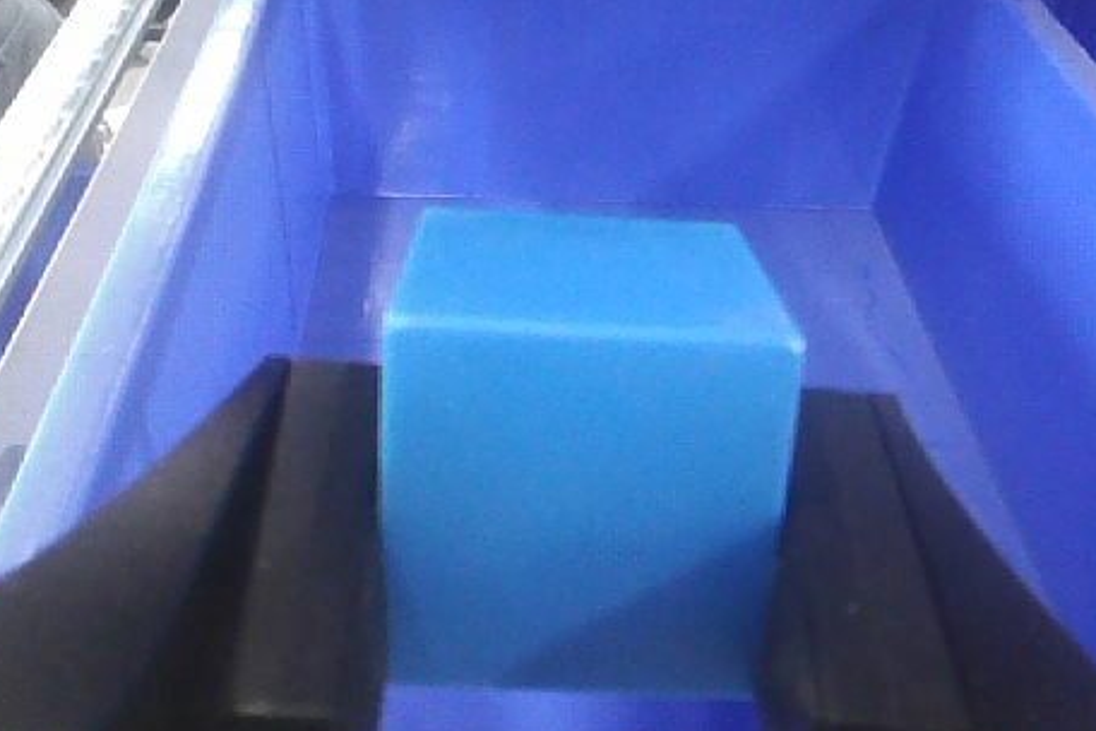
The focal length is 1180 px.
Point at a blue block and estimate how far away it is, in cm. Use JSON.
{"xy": [592, 390], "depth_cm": 9.5}
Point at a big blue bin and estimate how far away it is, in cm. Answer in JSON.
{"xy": [989, 248], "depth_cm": 53.7}
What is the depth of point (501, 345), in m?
0.09
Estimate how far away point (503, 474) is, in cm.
9.7
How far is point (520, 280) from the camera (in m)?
0.10
